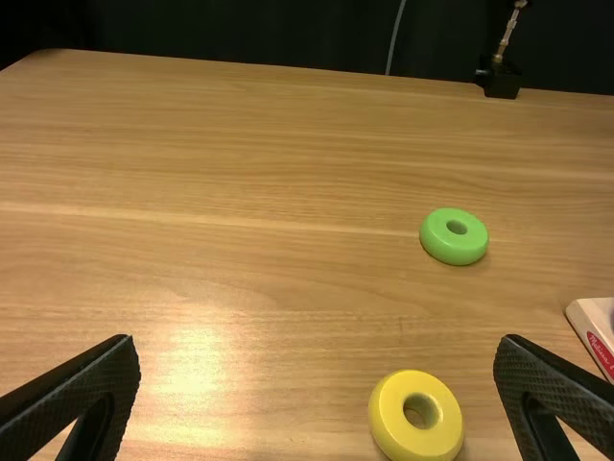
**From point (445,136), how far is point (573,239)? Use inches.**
About 7.2 in apart.

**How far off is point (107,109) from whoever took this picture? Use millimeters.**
434 mm, roughly.

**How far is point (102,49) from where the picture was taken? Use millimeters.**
Point (102,49) sits about 626 mm away.

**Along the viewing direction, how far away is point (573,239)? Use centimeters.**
Roughly 32.5 cm.

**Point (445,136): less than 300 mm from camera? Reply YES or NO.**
NO

